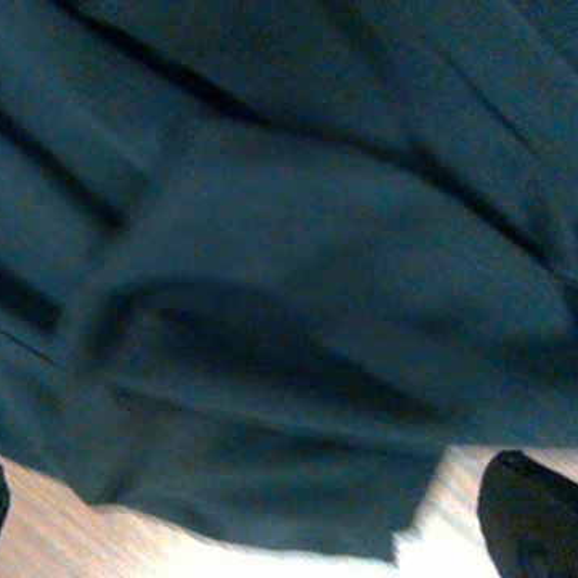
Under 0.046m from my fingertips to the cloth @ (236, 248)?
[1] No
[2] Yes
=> 1
